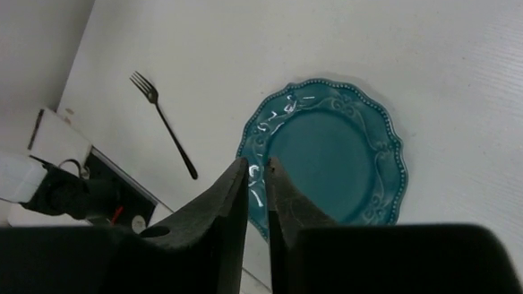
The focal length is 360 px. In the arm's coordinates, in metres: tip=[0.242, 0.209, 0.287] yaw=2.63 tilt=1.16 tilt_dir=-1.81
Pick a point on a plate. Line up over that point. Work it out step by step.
Plate: at (332, 136)
Where the gripper would land: (393, 177)
Gap right in the image ≈ -0.065 m
Gap up in the image ≈ 0.048 m
Image right, in the arm's axes = (cos(yaw), sin(yaw)) = (cos(2.63), sin(2.63)) = (-0.872, 0.490)
Image up, in the arm's axes = (-sin(yaw), cos(yaw)) = (-0.490, -0.872)
Move = gap right × image right + gap up × image up = -0.065 × (-0.872, 0.490) + 0.048 × (-0.490, -0.872) = (0.033, -0.074) m
Target = tip + move = (0.242, 0.209) + (0.033, -0.074) = (0.275, 0.135) m
Distance to move = √(0.033² + (-0.074)²) = 0.081 m
Lined up already (within 0.02 m)? 0.081 ≥ 0.02, so no
